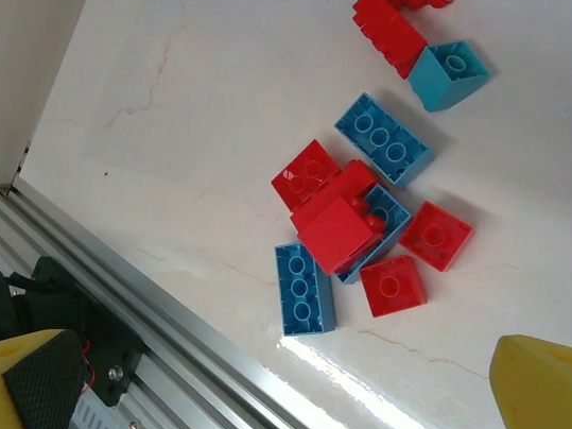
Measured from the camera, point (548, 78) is 253 mm away.
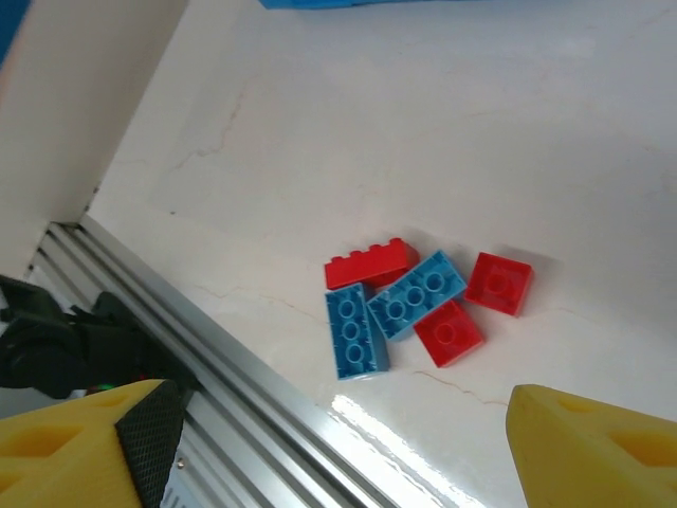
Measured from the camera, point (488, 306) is 251 mm away.
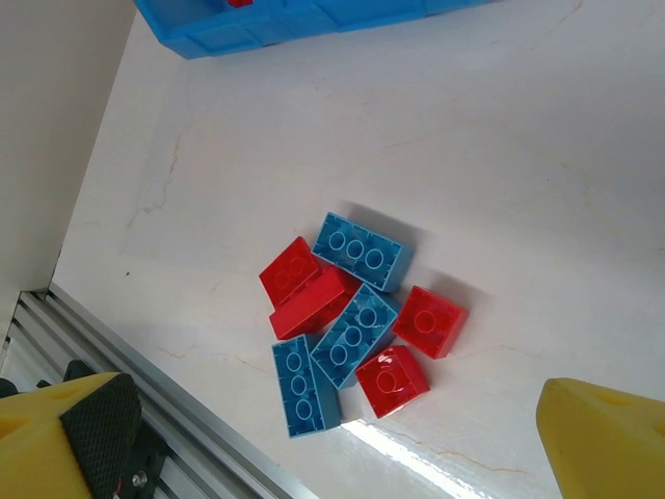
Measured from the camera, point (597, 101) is 224 mm away.
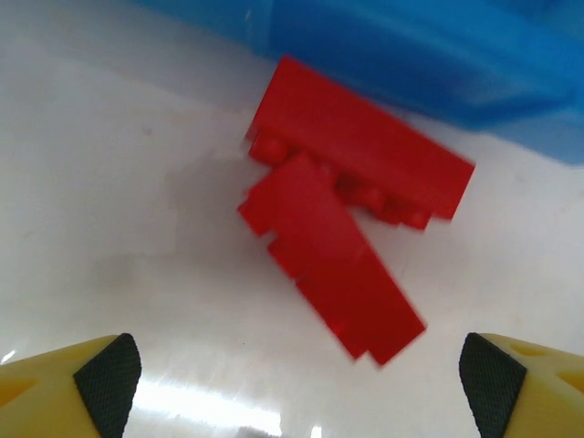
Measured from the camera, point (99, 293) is 116 mm away.
